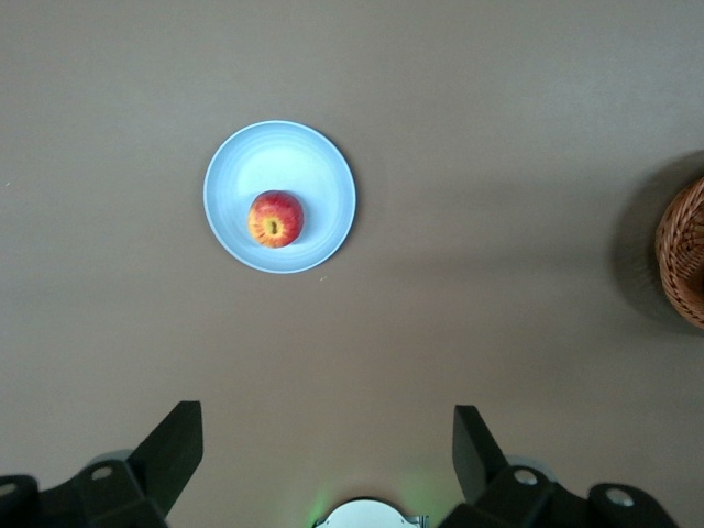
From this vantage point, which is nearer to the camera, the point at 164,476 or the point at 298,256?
the point at 164,476

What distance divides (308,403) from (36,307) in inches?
17.12

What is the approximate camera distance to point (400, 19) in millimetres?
515

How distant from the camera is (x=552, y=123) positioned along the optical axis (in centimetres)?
54.3

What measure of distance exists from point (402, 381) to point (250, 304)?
10.08 inches

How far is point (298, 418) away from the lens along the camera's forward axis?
675mm

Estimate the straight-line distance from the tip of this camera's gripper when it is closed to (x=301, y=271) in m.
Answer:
0.425

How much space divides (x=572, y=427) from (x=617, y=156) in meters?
0.411

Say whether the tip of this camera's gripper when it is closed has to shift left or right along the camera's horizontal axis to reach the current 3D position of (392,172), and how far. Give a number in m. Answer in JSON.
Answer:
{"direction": "right", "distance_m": 0.059}

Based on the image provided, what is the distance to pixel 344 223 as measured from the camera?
567 mm

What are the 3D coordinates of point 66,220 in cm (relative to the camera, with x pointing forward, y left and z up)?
(59.7, 40.8, 6.8)

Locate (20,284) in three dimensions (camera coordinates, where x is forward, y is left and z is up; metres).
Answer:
(0.627, 0.497, -0.023)

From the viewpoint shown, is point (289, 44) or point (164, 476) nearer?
point (164, 476)

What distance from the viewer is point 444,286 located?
0.607m

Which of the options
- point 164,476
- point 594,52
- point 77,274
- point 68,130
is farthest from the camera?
point 77,274

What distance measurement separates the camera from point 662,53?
0.517m

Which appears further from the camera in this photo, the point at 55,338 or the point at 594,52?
the point at 55,338

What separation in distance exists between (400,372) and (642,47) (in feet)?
1.731

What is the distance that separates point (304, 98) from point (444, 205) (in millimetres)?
231

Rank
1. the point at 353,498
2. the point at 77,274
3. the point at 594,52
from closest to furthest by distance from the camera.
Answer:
the point at 594,52 < the point at 77,274 < the point at 353,498

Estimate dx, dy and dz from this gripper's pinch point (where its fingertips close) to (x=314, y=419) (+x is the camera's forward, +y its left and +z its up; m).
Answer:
(0.511, 0.055, -0.177)

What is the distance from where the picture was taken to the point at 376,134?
553 millimetres

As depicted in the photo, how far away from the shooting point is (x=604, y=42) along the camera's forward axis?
0.515 meters

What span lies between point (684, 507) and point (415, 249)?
0.629 m

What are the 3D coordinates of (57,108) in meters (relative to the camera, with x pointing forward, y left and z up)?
(0.556, 0.392, 0.211)

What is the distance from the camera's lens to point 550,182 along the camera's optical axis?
1.846 ft

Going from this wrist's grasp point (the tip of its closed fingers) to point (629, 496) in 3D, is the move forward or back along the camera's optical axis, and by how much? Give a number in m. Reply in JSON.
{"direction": "back", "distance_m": 0.069}
